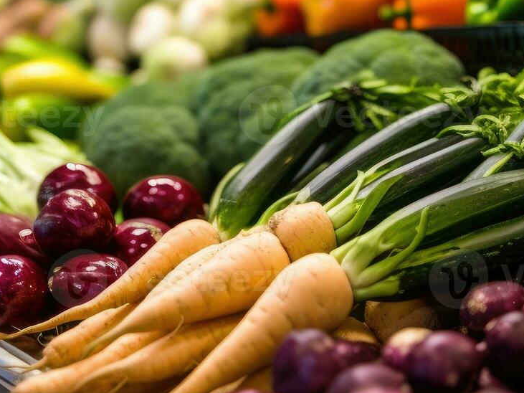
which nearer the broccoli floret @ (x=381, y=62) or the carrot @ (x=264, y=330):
carrot
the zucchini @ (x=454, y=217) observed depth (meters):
0.576
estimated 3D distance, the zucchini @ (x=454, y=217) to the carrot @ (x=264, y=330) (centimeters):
13.5
